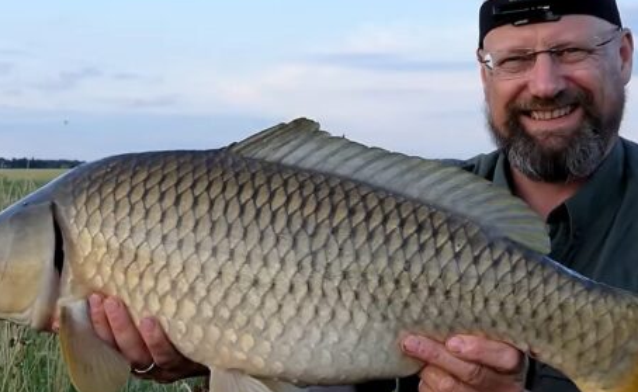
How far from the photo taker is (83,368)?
197 centimetres

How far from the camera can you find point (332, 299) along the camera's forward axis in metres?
1.74

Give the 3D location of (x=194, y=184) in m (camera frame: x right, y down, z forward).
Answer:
(-0.20, -0.02, 1.85)

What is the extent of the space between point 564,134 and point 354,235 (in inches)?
34.8

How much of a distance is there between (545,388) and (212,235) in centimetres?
81

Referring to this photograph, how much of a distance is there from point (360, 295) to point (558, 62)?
3.41 ft

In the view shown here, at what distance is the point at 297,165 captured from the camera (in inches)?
73.7

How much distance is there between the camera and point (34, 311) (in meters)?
1.93

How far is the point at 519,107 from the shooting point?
256 cm

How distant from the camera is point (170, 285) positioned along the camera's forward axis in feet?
5.98

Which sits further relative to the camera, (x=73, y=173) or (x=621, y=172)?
(x=621, y=172)

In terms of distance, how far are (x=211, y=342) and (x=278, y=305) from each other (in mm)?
136

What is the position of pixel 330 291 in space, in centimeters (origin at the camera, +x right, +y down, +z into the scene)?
(2, 15, 175)

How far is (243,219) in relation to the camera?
1808mm

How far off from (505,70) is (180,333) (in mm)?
1122

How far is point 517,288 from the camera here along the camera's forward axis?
1725 mm

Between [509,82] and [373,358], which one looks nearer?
[373,358]

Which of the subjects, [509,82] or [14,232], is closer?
[14,232]

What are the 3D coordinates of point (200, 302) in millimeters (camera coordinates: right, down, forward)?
(-190, 171, 1807)

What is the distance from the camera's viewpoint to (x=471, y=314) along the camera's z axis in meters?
1.74

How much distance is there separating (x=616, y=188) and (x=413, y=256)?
2.63ft
